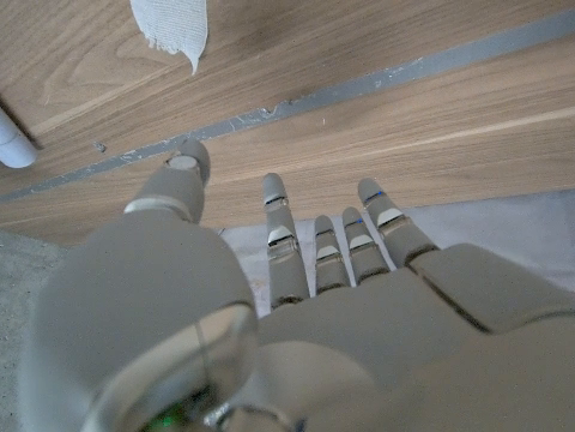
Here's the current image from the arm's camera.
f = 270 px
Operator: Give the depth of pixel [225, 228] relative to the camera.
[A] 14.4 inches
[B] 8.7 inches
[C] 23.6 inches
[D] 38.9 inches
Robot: [C]
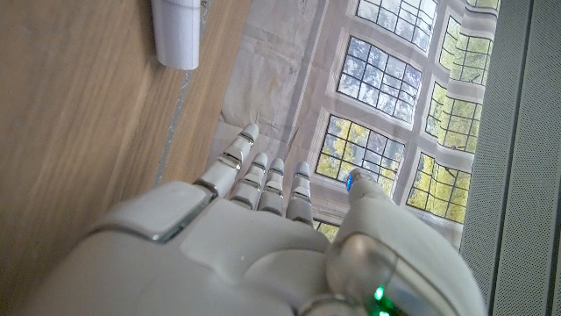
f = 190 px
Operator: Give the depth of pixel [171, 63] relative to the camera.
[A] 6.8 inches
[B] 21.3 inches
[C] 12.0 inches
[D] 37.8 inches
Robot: [A]
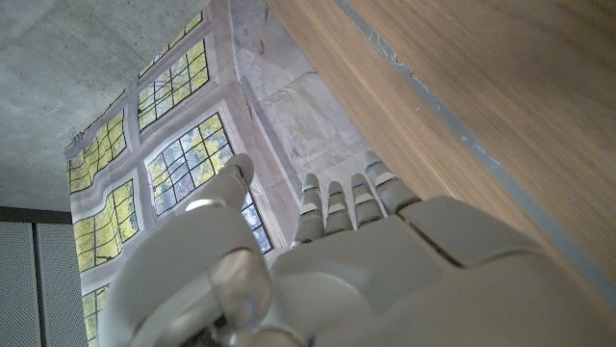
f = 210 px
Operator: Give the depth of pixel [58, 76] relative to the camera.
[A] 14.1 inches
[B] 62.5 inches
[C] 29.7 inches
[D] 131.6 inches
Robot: [C]
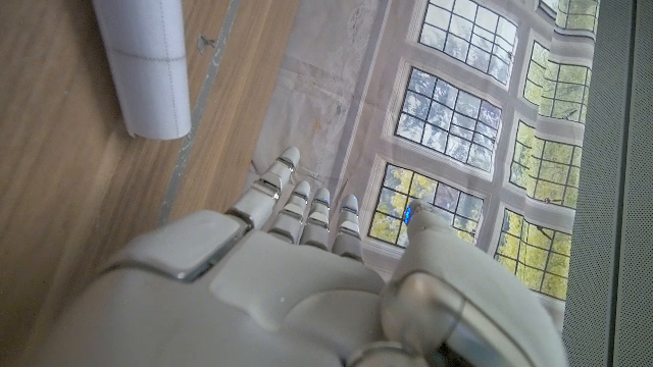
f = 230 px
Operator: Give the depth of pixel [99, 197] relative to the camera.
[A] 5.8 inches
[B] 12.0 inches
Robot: [A]
